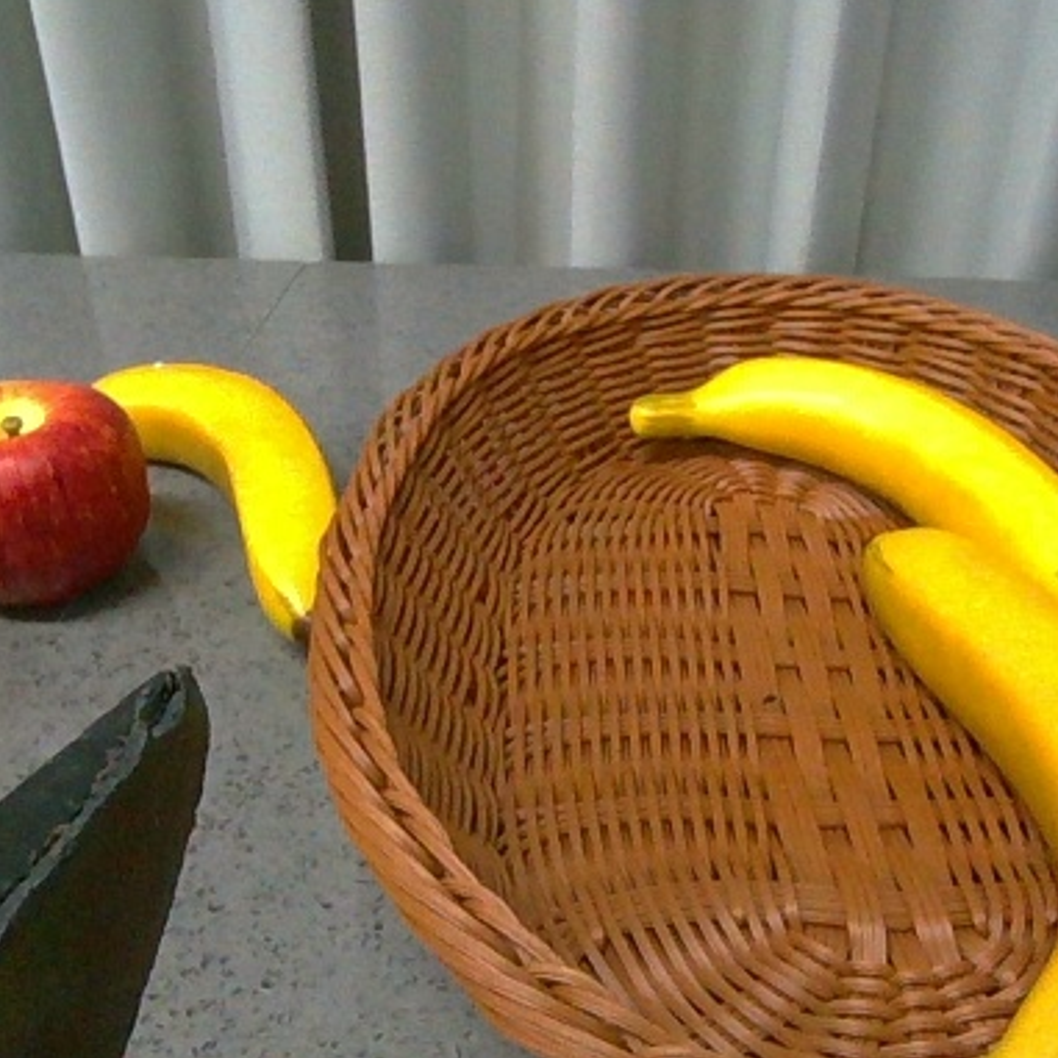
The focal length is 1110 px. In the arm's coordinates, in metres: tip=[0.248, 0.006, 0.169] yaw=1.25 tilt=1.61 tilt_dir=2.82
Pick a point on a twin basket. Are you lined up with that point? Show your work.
Twin basket: at (698, 737)
Going straight down, the gripper lands: below the picture
Gap right in the picture ~ 0.033 m
Gap up in the picture ~ 0.146 m
Picture right, in the arm's axes = (cos(yaw), sin(yaw)) = (cos(1.25), sin(1.25)) = (0.315, 0.949)
Picture up, in the arm's axes = (-sin(yaw), cos(yaw)) = (-0.949, 0.315)
Move = gap right * picture right + gap up * picture up = 0.033 * (0.315, 0.949) + 0.146 * (-0.949, 0.315) = (-0.128, 0.077) m
New position = tip + move = (0.248, 0.006) + (-0.128, 0.077) = (0.120, 0.083) m
Distance to move = sqrt((-0.128)**2 + 0.077**2) = 0.149 m
Lined up (within 0.02 m)? 0.149 >= 0.02, so no
